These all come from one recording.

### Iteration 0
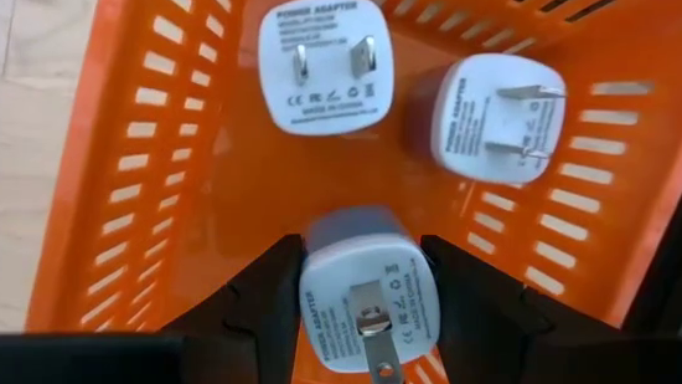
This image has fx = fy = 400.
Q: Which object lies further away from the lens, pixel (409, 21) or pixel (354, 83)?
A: pixel (409, 21)
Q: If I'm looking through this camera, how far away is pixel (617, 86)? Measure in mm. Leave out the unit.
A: 95
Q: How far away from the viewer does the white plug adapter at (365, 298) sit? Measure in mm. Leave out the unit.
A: 85

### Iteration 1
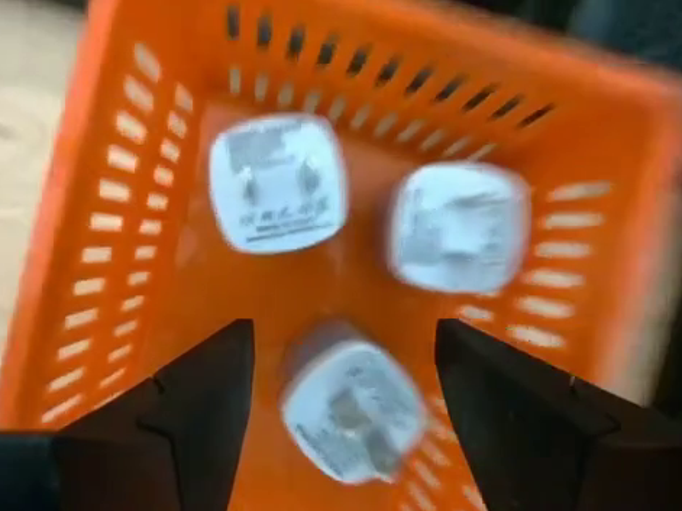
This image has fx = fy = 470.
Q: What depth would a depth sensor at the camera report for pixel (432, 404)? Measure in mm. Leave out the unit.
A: 145
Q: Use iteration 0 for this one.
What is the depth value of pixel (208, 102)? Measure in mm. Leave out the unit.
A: 113
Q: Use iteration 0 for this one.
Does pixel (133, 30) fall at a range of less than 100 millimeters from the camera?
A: Yes
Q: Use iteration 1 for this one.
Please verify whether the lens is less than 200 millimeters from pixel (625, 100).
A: Yes
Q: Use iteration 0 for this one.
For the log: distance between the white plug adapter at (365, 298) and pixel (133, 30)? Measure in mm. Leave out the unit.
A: 68
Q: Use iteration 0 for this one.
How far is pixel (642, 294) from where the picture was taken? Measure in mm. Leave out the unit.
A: 148
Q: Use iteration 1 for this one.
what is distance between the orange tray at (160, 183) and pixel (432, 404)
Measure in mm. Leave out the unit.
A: 102
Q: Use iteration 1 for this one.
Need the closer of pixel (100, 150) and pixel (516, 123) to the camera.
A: pixel (100, 150)
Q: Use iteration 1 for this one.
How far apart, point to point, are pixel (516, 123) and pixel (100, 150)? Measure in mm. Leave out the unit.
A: 92
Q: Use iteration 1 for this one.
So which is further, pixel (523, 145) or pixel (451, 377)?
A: pixel (523, 145)
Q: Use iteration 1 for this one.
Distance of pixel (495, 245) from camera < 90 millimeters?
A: No
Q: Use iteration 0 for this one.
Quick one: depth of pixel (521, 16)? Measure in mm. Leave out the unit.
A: 100
